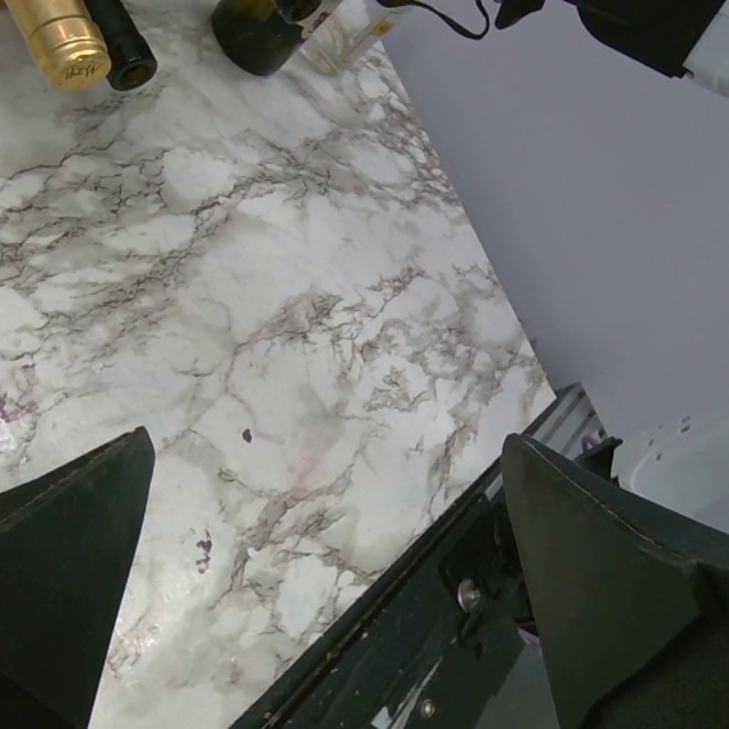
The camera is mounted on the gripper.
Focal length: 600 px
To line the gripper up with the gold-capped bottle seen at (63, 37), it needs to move 10.9 centimetres to the left.
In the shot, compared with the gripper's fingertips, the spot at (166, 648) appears lower.
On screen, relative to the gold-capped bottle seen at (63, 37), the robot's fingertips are lower.
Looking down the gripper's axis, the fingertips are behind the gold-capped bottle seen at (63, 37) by 17.2 centimetres.
